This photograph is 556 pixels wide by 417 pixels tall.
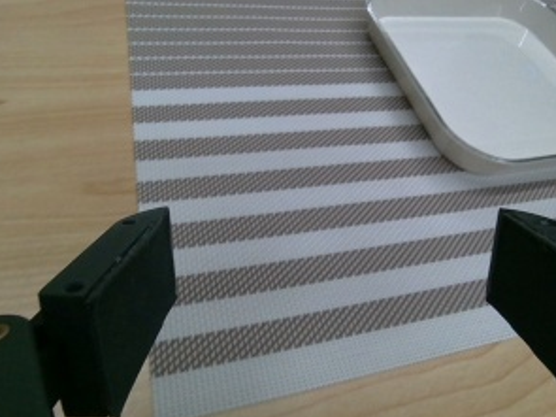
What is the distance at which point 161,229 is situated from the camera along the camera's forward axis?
91mm

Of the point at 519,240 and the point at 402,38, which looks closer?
the point at 519,240

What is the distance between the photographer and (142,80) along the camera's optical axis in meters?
0.209

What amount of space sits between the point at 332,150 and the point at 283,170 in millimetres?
30

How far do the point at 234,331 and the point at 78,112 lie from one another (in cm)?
12.5

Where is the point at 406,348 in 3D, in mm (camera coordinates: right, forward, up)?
(48, 150, -52)

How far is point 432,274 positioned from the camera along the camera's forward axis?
16.9 centimetres

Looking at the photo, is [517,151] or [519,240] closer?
[519,240]

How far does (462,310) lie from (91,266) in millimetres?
143

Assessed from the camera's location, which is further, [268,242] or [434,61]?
[434,61]

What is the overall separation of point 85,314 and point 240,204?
0.373ft

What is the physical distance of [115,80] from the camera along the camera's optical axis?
0.677ft

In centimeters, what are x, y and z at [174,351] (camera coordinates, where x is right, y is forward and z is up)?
(-3.5, 13.8, -4.8)

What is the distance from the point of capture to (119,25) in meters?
0.231

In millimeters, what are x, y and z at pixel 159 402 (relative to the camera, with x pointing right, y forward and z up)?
(-37, 129, -61)

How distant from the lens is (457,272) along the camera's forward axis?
0.564 feet

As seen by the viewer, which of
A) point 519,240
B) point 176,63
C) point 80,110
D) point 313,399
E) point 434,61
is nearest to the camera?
point 519,240

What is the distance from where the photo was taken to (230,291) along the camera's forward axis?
0.153 meters

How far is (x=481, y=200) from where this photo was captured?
0.197 m

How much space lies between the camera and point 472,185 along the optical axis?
0.202m

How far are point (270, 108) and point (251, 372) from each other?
13.0 cm

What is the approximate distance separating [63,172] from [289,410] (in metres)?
0.128

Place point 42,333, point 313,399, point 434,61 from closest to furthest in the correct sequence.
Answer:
point 42,333 → point 313,399 → point 434,61
